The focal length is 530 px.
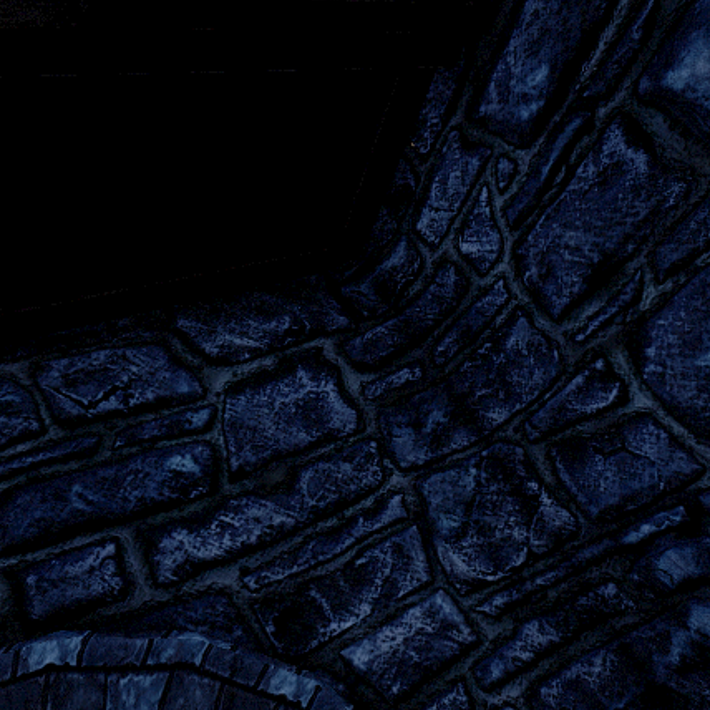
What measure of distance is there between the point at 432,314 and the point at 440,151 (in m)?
0.93

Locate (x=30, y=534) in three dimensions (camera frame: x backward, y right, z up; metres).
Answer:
(-2.27, -1.43, -0.80)

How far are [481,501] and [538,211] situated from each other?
5.14ft

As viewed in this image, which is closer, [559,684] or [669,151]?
[669,151]

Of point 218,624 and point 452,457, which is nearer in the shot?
point 218,624

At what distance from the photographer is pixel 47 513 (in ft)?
7.68

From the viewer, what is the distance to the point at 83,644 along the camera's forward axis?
2022 mm

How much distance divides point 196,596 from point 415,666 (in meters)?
1.06

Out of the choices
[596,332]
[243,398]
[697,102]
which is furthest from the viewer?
[243,398]

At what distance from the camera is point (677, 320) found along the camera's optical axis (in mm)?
2139

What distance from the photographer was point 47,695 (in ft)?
6.23

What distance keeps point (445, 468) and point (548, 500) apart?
1.88 ft

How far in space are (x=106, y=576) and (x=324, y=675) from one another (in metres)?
1.05

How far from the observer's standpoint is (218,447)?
275 cm

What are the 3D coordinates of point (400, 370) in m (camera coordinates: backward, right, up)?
(-3.33, 0.28, -0.11)

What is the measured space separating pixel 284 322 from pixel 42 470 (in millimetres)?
1555

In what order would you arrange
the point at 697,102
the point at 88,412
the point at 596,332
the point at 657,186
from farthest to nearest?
the point at 88,412, the point at 596,332, the point at 657,186, the point at 697,102

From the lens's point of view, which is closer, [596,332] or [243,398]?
[596,332]

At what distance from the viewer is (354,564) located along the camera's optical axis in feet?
8.53

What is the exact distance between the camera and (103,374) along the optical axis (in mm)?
2803

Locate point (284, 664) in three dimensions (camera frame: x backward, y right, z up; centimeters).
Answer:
(-222, -30, -134)

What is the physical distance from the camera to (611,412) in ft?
8.18

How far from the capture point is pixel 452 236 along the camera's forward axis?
3.08 meters
